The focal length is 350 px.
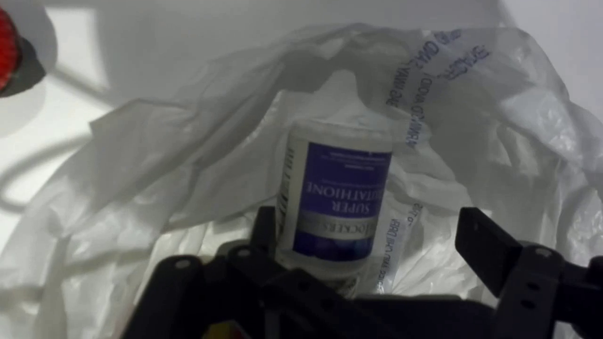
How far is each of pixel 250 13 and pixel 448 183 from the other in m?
0.133

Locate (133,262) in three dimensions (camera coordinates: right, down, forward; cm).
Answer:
(-6.3, 3.4, 12.9)

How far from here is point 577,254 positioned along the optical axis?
16.3 centimetres

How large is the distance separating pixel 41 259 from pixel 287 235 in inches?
3.33

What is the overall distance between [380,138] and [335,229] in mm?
42

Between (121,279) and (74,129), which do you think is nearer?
(121,279)

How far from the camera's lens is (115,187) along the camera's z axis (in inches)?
4.46

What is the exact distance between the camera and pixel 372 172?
14.1 centimetres

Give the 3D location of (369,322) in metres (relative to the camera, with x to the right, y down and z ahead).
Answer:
(0.014, 0.033, 0.076)

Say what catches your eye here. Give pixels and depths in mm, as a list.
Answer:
- purple label (337,197): 140 mm

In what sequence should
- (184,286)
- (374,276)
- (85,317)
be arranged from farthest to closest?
(374,276) → (85,317) → (184,286)

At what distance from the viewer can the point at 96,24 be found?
5.92 inches

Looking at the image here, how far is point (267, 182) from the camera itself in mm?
164

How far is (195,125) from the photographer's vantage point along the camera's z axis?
4.74 inches

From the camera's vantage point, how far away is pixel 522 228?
17.3 centimetres

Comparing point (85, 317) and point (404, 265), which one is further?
point (404, 265)

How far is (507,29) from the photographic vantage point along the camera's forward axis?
0.154m
